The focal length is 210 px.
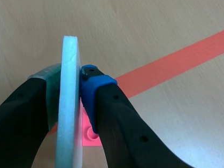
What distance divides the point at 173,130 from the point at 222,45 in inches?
3.92

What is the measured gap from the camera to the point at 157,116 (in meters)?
0.18

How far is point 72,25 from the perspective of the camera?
7.47 inches

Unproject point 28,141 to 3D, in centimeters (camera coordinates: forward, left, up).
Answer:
(8.7, 3.5, -2.4)

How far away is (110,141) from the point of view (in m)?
0.08

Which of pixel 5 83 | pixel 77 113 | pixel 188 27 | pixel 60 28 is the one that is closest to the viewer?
pixel 77 113

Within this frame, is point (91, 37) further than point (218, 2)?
No

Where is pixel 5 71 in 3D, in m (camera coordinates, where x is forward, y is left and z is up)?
(0.168, 0.089, 0.010)

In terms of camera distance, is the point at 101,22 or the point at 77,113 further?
the point at 101,22

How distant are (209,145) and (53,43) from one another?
15.6cm

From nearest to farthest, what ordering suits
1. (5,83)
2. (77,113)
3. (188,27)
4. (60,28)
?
(77,113), (5,83), (60,28), (188,27)

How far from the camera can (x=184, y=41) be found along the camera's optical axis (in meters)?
0.20

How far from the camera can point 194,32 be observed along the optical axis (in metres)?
0.21

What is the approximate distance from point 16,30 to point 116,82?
4.98 inches

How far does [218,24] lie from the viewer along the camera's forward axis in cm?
21.6

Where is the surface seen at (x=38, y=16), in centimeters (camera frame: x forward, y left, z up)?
(18.7, 6.9, 6.3)

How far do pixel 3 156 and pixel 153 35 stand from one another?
6.59 inches

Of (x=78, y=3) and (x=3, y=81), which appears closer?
(x=3, y=81)

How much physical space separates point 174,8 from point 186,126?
0.12 meters

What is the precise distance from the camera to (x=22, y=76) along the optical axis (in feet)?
0.56

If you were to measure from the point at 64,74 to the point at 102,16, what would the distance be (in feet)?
0.40

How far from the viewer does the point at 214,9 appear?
0.22 meters

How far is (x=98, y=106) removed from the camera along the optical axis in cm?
9.9
